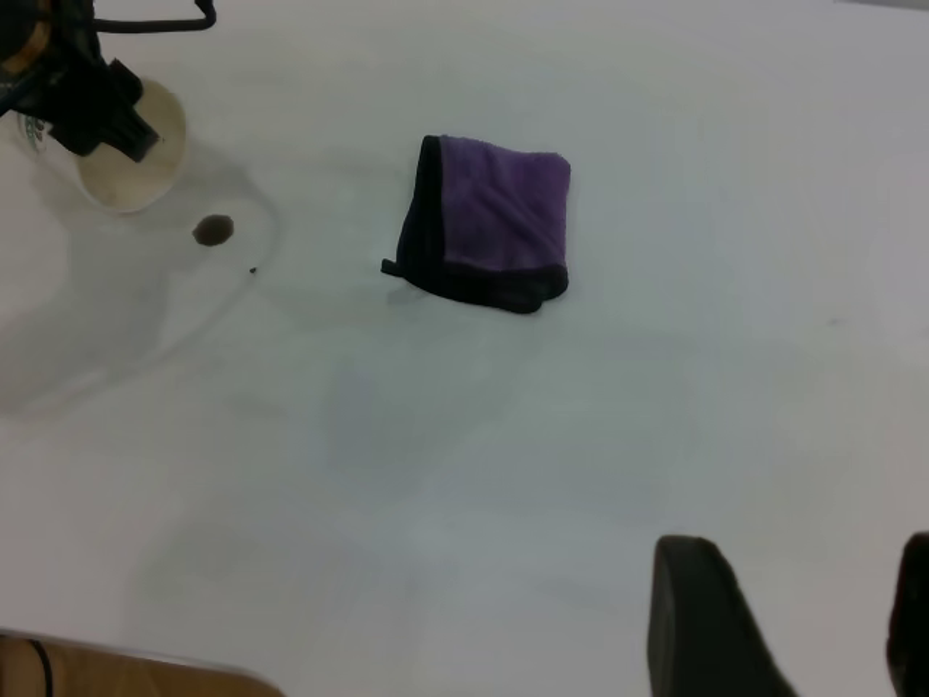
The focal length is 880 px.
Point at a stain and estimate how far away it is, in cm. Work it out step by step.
Location: (214, 231)
Edge pixels: (193, 230), (232, 230)
Size in pixels = 232 - 193 = 39 px
Actual size ≈ 2.6 cm
Distance from the camera = focal length × actual size / size in pixels = 880 × 2.6 / 39 = 58.7 cm
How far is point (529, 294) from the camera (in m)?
0.560
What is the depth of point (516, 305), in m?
0.560
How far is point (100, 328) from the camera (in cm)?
55.6
